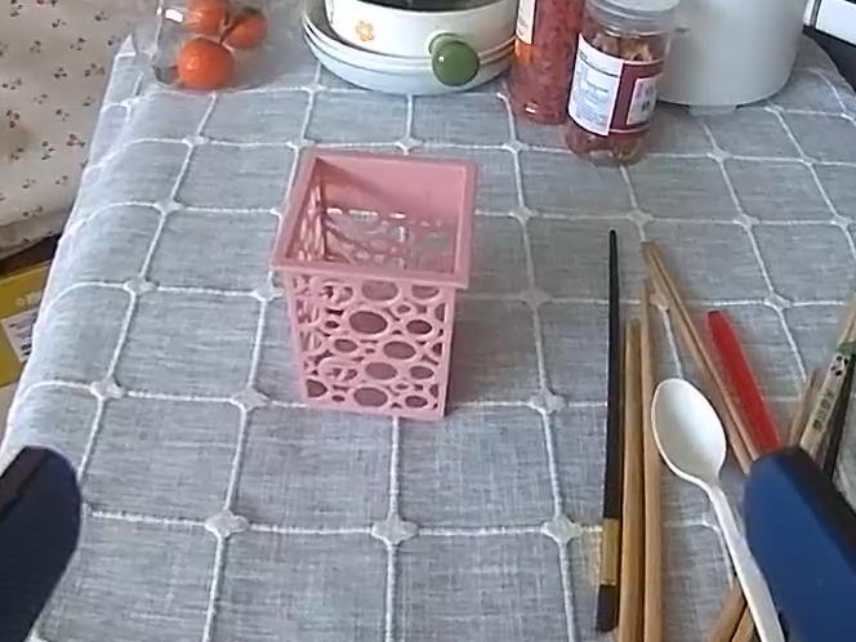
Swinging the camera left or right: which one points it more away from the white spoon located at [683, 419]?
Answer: left
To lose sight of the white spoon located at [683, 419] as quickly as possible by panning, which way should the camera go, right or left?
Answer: left
